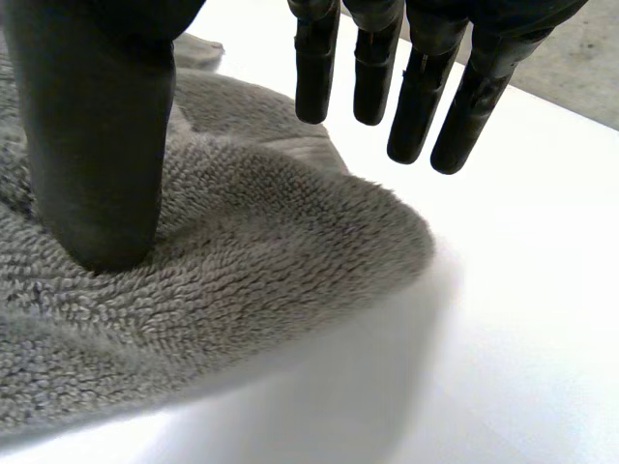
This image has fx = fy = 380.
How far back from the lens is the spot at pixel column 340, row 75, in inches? 15.9 inches from the camera.
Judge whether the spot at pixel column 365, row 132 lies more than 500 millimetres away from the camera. no
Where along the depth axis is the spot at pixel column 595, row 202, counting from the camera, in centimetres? Approximately 28.9 centimetres.
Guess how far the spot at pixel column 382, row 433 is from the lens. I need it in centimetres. Close to 15.8 centimetres.
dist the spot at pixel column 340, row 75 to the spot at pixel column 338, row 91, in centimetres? Close to 5.4 centimetres.
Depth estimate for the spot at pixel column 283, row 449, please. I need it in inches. The depth is 6.0 inches.
